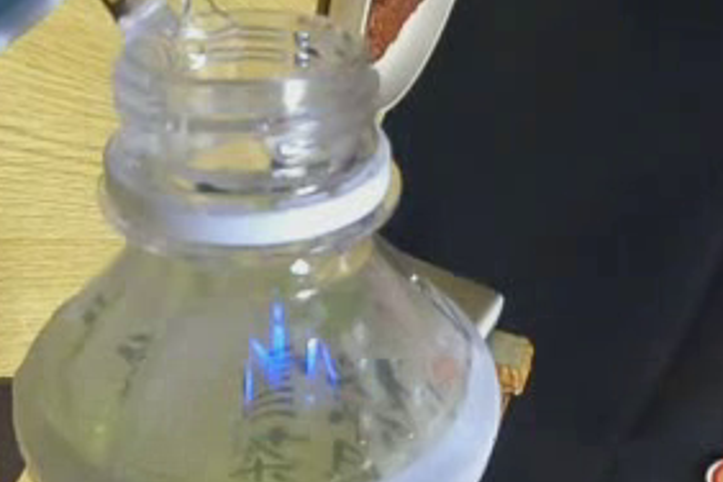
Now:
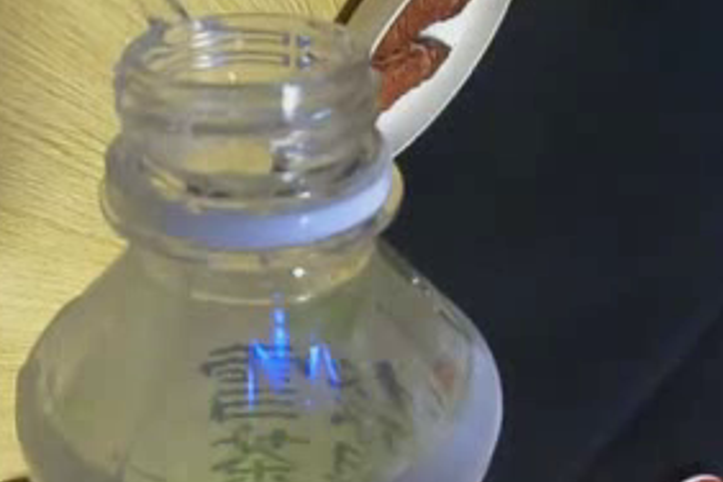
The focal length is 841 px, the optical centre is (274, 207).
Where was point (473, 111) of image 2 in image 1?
[471, 17]
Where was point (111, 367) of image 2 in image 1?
moved
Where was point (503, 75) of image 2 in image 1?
out of view
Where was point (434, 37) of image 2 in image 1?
out of view
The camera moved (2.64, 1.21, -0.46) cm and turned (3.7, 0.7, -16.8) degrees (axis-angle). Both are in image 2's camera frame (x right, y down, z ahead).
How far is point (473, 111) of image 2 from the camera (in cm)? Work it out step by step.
Match in image 1: (471, 17)
Lens distortion: too large to triangulate
Depth by eye ≈ 74.4 cm
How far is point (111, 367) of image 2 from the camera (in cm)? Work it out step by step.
Match in image 1: it moved, so can't triangulate
Depth by eye ≈ 9.3 cm
